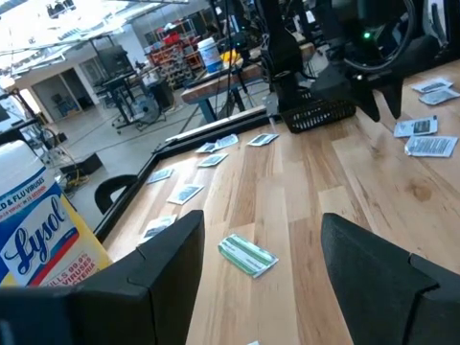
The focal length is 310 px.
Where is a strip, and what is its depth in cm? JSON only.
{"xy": [246, 254], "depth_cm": 36.7}
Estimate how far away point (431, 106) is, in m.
0.55
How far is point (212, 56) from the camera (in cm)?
164.5
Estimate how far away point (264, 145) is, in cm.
67.1
